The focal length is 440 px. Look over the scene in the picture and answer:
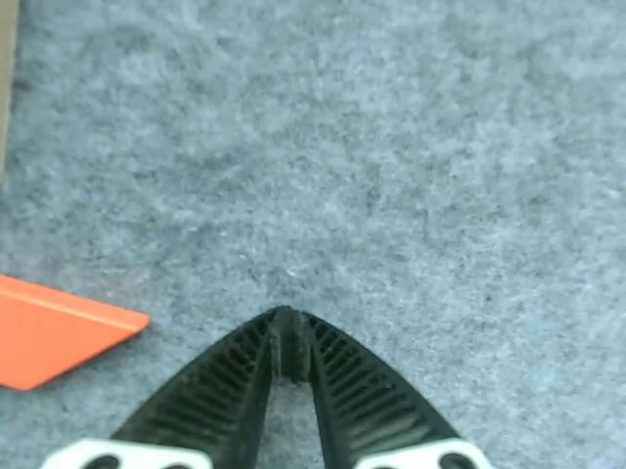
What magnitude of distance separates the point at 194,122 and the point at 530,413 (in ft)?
0.385

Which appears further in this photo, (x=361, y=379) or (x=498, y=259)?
(x=498, y=259)

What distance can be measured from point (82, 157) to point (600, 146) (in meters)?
0.126

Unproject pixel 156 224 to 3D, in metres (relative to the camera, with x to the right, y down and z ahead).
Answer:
(-0.042, -0.003, 0.112)

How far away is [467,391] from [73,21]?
0.135 meters

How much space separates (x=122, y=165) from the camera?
0.358ft

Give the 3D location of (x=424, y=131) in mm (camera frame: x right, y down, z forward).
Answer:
(25, -25, 108)

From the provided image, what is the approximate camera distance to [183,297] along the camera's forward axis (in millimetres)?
115

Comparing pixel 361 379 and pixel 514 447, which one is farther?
pixel 514 447

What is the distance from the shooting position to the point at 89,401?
0.398ft

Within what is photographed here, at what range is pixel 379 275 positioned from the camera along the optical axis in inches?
4.51

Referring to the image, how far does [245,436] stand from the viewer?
0.264 feet

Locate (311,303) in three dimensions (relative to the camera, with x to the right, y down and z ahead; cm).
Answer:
(-0.3, 1.8, 11.6)

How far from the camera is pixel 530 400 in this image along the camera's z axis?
0.121m

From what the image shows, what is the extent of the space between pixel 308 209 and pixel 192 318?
0.042 meters

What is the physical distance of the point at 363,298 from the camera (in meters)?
0.116

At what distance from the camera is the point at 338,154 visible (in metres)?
0.109

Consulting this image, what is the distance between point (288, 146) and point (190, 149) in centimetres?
2.4

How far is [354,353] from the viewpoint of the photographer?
0.329ft
